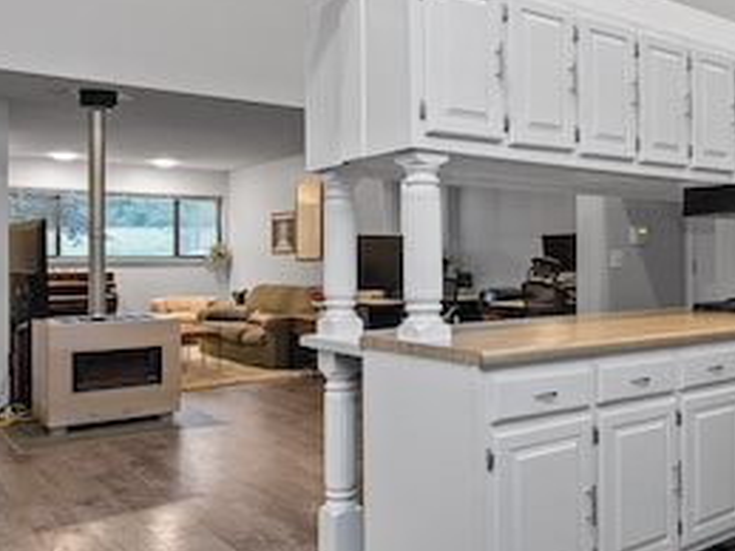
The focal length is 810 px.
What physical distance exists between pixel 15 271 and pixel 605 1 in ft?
17.2

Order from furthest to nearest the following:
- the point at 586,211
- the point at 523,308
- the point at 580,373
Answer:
the point at 523,308
the point at 586,211
the point at 580,373

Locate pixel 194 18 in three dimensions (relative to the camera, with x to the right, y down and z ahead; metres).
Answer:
(-1.19, -1.85, 6.06)

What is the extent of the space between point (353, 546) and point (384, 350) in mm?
917

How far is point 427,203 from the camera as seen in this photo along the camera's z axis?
276 centimetres

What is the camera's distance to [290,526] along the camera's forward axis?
3.67 metres

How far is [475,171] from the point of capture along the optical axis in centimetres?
319

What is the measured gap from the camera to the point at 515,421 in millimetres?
2375

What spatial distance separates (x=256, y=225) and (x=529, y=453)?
374 inches

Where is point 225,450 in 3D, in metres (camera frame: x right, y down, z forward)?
(-0.84, 1.09, 5.24)

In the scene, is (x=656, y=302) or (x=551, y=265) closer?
(x=656, y=302)

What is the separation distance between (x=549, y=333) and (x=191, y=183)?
10050 mm

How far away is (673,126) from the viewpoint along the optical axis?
3426mm

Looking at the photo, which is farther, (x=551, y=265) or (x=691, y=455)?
(x=551, y=265)

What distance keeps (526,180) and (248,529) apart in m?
1.96

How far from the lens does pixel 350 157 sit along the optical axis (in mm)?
2991

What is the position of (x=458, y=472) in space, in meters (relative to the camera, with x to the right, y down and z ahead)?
(0.29, 0.59, 2.40)

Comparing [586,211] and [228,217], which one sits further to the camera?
[228,217]

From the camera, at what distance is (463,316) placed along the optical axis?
303 inches

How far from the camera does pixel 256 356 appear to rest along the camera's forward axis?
30.0 ft

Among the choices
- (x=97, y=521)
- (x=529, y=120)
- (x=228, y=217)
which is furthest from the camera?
(x=228, y=217)

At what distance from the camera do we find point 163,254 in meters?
12.2

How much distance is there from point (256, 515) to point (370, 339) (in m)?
1.50
